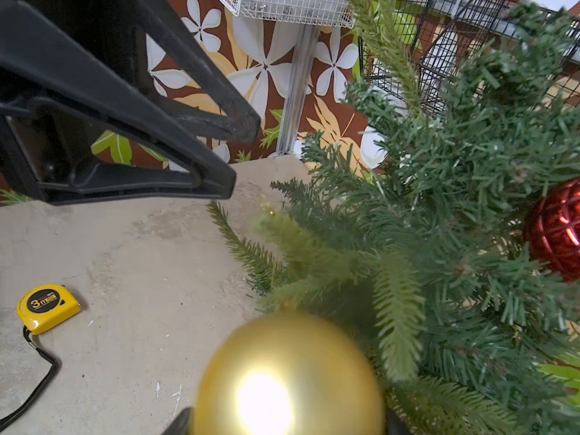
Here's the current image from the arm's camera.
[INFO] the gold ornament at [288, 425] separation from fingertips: 2.4 cm
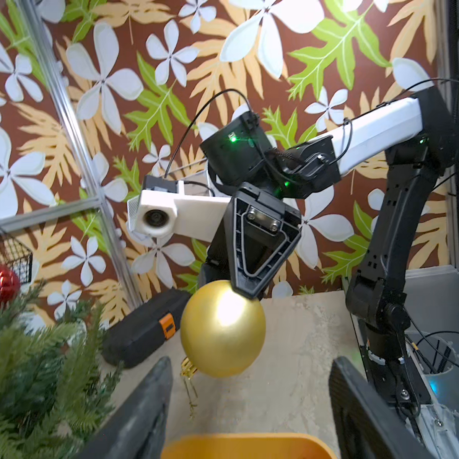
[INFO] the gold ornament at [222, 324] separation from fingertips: 6.5 cm
